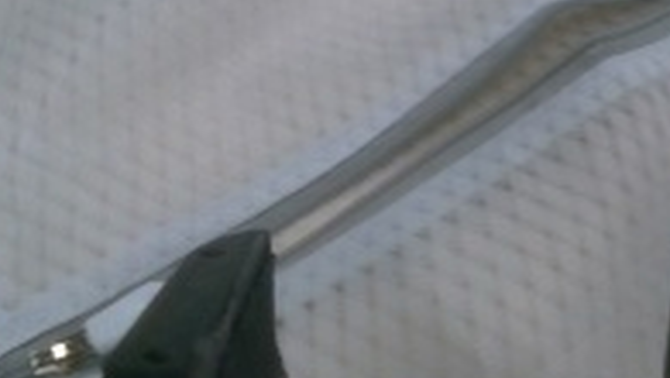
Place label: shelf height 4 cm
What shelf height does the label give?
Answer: The label gives a shelf height of 4 cm.
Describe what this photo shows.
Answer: A long, shiny grey strip with a bend near the top right runs diagonally across a pale patterned background. A dark, tapered piece comes up from the bottom, and a small bright glint shows at the lower left. The picture is quite blurry.
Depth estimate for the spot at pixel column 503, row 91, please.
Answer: ~0.171 metres
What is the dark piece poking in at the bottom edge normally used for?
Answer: It looks like a gripper finger, which is used for grasping and holding things.
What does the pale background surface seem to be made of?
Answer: Fabric or mesh-like material
